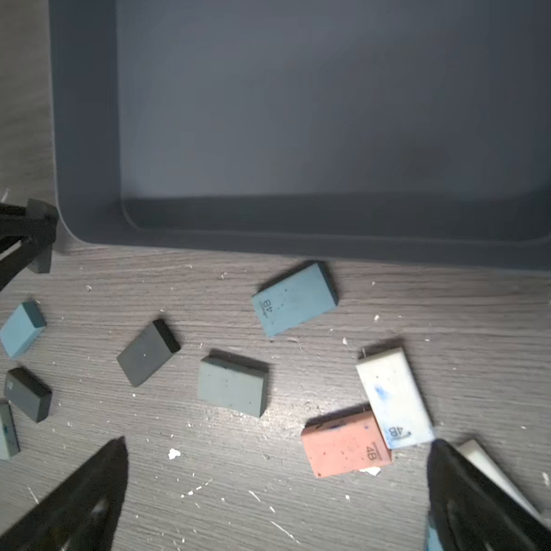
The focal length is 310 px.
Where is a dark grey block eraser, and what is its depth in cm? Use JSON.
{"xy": [30, 395], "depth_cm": 26.1}
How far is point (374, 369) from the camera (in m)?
0.16
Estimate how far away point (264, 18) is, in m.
0.17
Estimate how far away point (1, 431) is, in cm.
27.8
